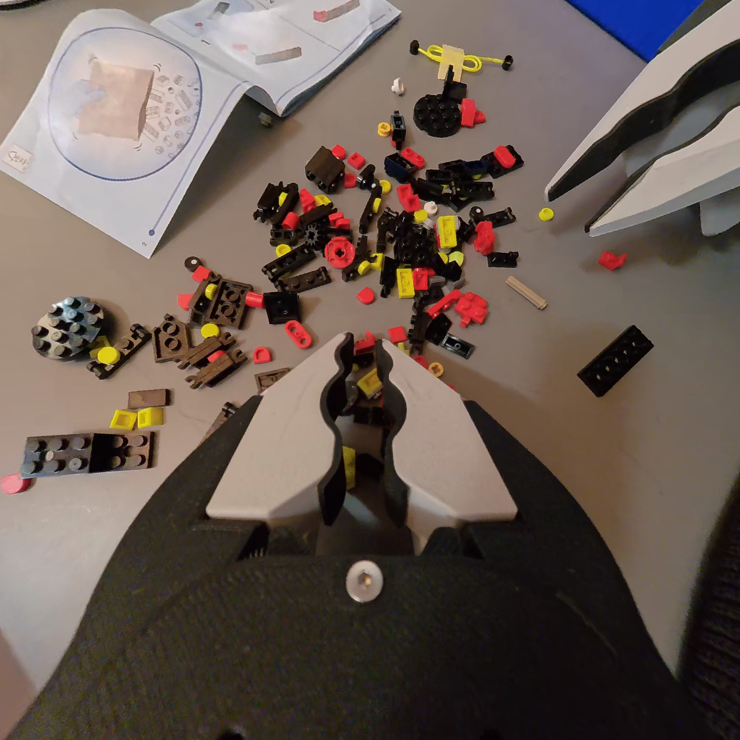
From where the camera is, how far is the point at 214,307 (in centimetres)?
15.3

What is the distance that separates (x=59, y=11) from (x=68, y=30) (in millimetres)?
67

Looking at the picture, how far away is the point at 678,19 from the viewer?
0.701 ft

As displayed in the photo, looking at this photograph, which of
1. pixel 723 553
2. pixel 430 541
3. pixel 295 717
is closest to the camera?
pixel 295 717

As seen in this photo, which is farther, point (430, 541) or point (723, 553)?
point (723, 553)

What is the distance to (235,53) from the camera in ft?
0.64

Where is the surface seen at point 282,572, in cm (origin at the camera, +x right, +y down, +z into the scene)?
(-1.4, 3.3, 5.1)

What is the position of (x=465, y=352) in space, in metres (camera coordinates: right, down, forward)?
(0.050, -0.009, 0.163)

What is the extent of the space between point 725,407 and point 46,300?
1.170ft

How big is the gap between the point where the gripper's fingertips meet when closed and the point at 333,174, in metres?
0.10

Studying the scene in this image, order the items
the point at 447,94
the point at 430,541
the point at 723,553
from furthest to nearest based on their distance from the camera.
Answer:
the point at 447,94
the point at 723,553
the point at 430,541

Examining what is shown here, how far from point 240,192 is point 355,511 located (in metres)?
0.18

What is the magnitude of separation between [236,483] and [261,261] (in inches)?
5.11

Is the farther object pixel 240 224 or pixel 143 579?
pixel 240 224

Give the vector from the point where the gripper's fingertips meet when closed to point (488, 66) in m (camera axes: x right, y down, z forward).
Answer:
(0.084, -0.202, 0.069)

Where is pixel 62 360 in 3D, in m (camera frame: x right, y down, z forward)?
(-0.136, -0.004, 0.138)

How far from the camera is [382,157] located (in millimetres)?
192

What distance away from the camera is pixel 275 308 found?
0.499 feet

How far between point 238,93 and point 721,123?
0.20m

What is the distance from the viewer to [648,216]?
121mm

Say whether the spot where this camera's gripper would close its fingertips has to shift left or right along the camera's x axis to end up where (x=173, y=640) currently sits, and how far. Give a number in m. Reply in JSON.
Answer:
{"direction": "left", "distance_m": 0.028}

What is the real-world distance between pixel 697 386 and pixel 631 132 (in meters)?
0.14

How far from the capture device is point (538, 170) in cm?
20.2

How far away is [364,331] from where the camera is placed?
162mm

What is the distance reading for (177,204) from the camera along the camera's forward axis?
158mm

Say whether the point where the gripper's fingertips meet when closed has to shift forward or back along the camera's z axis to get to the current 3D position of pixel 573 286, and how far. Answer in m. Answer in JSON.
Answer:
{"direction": "forward", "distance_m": 0.029}

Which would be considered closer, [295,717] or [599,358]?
[295,717]
